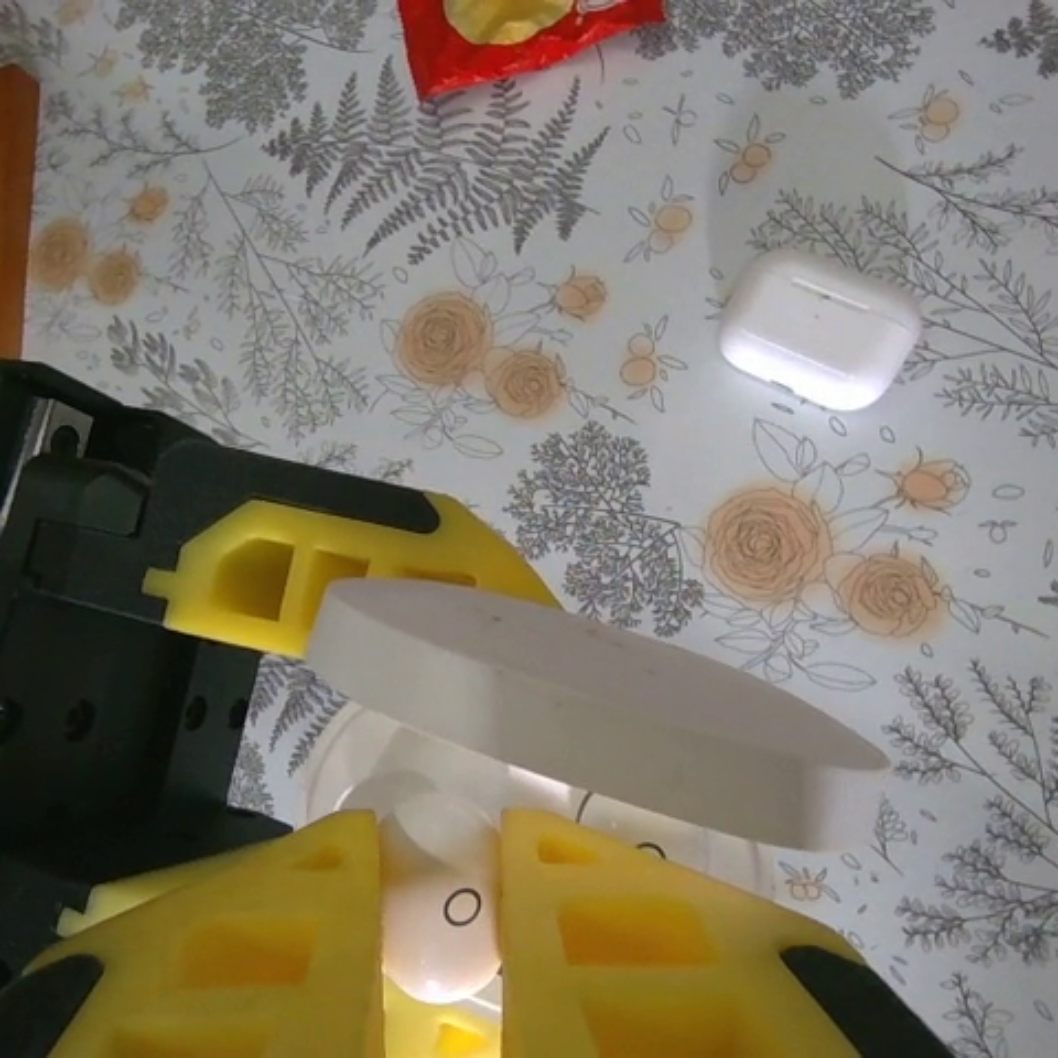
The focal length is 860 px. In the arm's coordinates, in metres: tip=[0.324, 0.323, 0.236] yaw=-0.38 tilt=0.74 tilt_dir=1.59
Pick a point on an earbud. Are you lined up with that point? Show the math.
Earbud: at (439, 922)
Going straight down, the gripper lands at: (438, 856)
Offset right in the picture: about -0.001 m
Offset up in the picture: about -0.007 m
Picture right, in the arm's axes = (cos(yaw), sin(yaw)) = (cos(-0.38), sin(-0.38)) = (0.929, -0.371)
Picture up, in the arm's axes = (-sin(yaw), cos(yaw)) = (0.371, 0.929)
Move = offset right * picture right + offset up * picture up = -0.001 * (0.929, -0.371) + (-0.007) * (0.371, 0.929) = (-0.004, -0.006) m
Target = tip + move = (0.324, 0.323) + (-0.004, -0.006) = (0.320, 0.317) m
Length of the move = sqrt((-0.004)^2 + (-0.006)^2) = 0.007 m
Lined up (within 0.02 m)? 0.007 < 0.02, so yes
